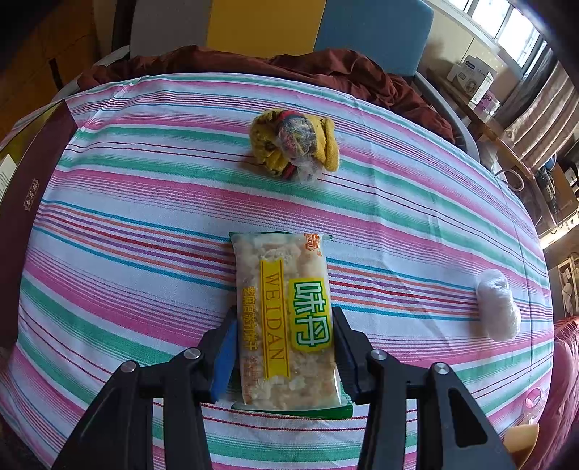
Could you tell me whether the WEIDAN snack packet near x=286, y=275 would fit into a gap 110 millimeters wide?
yep
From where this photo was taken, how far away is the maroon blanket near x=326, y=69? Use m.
approx. 0.312 meters
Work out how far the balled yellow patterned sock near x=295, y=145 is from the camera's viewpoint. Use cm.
approx. 13.3 centimeters
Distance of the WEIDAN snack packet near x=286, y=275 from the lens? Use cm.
approx. 11.4 centimeters
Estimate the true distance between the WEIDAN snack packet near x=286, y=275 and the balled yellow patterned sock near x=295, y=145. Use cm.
approx. 8.4 centimeters
